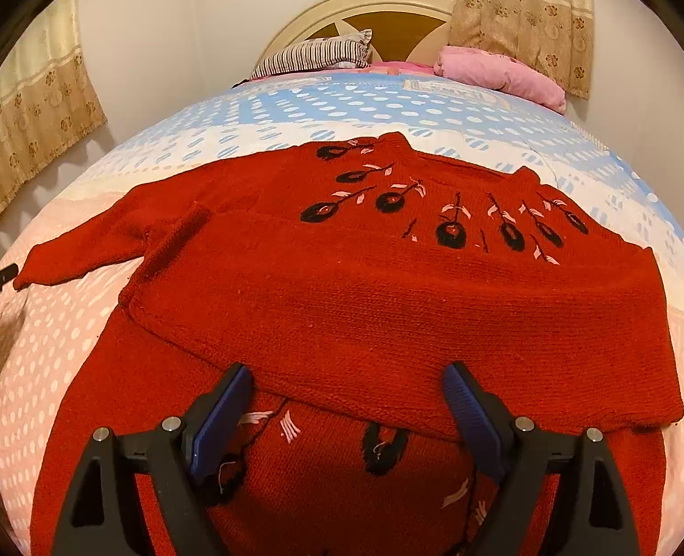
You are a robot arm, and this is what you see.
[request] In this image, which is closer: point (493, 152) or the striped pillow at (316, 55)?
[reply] point (493, 152)
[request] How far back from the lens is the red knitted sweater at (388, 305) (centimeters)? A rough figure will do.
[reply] 13
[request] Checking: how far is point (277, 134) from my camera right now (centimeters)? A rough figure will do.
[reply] 33
